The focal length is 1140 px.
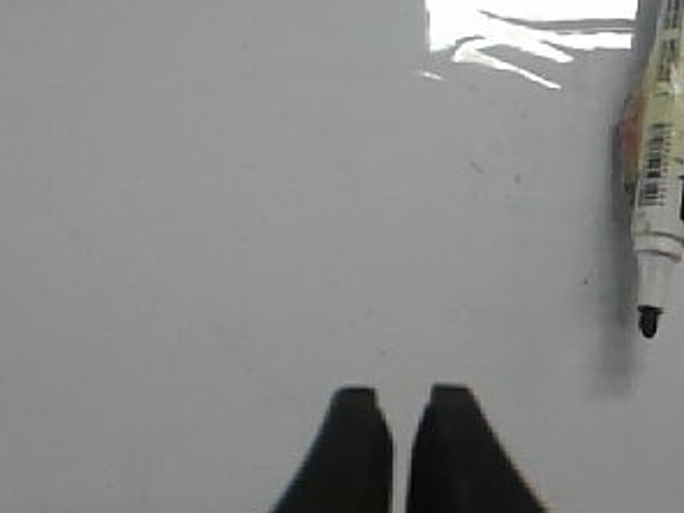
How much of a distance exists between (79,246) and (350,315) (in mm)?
77

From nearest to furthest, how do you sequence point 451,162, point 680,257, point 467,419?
point 467,419
point 680,257
point 451,162

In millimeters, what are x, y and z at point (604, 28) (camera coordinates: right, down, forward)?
(79, -68, 335)

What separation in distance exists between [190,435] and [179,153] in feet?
0.26

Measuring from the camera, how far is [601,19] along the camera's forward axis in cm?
33.6

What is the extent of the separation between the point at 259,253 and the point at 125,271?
36 millimetres

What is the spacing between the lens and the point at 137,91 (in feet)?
1.09

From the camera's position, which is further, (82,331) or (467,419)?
(82,331)

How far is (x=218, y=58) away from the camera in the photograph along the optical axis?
334mm

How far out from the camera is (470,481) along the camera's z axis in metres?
0.09

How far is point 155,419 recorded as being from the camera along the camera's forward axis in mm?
305

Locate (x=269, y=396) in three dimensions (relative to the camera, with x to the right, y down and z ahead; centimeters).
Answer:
(-1.9, 3.6, 30.6)

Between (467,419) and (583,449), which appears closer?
(467,419)

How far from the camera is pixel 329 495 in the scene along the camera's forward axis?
92 millimetres

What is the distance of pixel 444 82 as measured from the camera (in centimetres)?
33.1

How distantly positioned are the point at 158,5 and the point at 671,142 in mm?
155

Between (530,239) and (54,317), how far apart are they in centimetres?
13.1

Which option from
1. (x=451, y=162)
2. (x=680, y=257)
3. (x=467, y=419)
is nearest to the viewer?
(x=467, y=419)

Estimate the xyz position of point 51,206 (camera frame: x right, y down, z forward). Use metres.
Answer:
(-0.080, -0.014, 0.322)

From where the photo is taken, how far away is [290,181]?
323mm

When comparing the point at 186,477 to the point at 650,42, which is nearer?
the point at 186,477

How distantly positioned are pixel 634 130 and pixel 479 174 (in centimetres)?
4.5

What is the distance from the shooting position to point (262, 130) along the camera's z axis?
32.7cm
